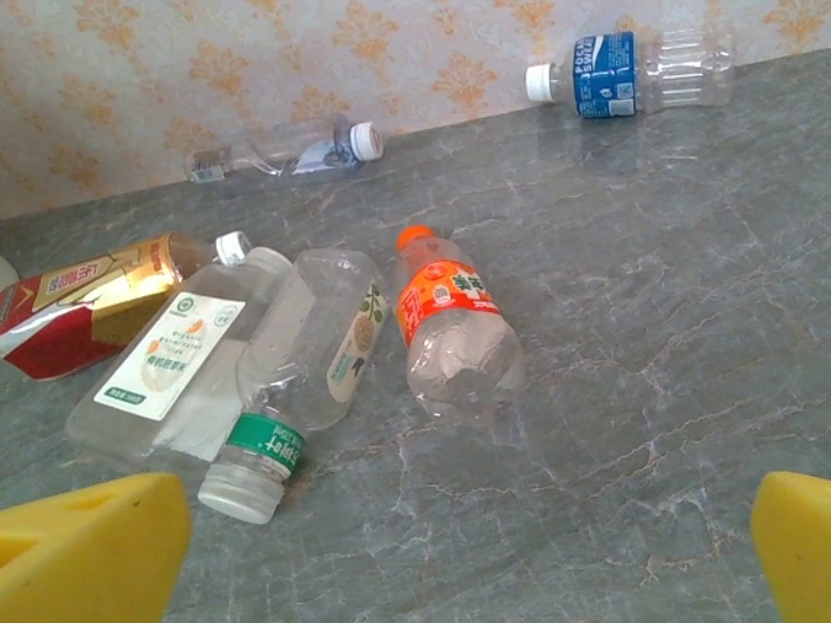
Operator: What's the approach-axis offset to the orange-labelled bottle at x=455, y=323 from the fingertips? Reply in plain English.
Robot: Looks like 0.195 m.
Operator: Given the gripper's current pointing direction, how far ahead of the fingertips is the blue-labelled bottle at x=625, y=58? Reply in plain English.
Robot: Looks like 0.400 m.
Operator: Horizontal alignment with the blue-labelled bottle at x=625, y=58 requires moving which way, left or right? Reply in plain English.
Robot: Going by the photo, right.
